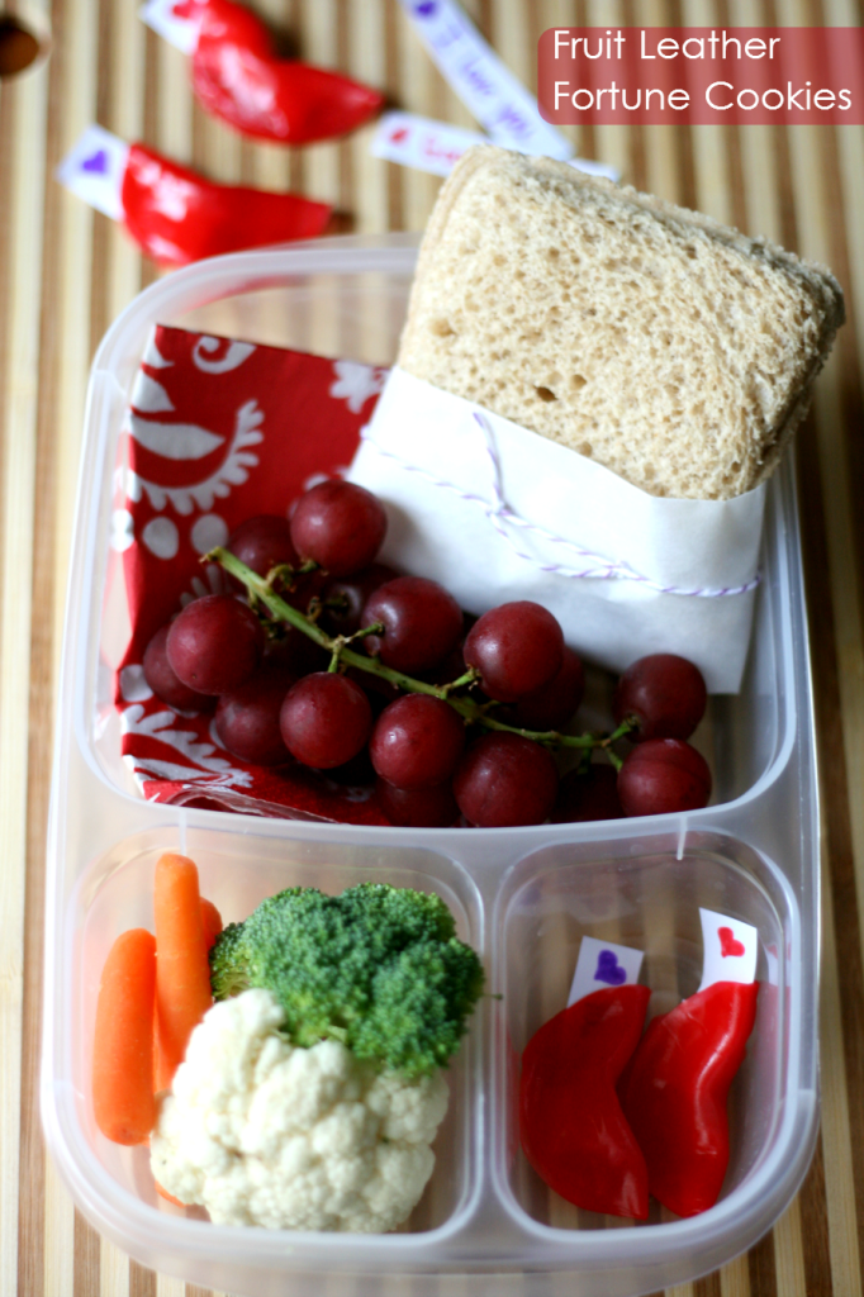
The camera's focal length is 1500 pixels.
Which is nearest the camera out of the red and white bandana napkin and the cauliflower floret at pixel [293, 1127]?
The cauliflower floret is nearer the lens.
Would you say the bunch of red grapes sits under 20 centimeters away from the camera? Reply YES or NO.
NO
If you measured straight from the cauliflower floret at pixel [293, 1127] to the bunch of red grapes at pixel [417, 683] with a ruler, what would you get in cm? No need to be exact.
11 centimeters
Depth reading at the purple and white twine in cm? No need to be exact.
Its depth is about 38 centimeters.
